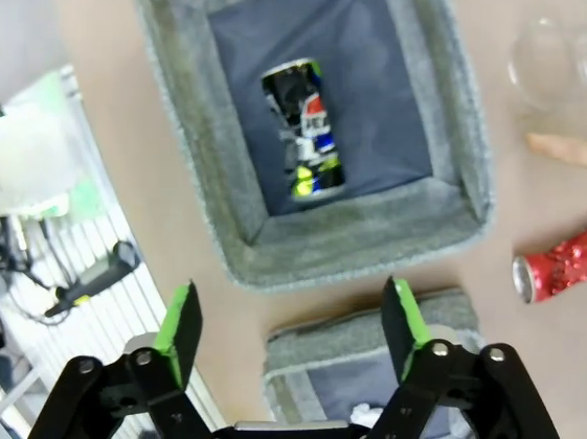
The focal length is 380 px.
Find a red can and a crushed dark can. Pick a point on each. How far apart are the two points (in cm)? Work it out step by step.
Red can: pixel (541, 276), depth ≈ 29.3 cm
Crushed dark can: pixel (293, 84), depth ≈ 28.9 cm
Difference across the image ≈ 29.5 cm
Depth difference = 29.3 - 28.9 = 0.4 cm
Total distance = sqrt(difference across the image^2 + depth difference^2) = sqrt(29.5^2 + 0.4^2) = 29.5 cm
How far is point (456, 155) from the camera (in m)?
0.30
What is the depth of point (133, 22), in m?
0.35
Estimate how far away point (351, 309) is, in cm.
38.5
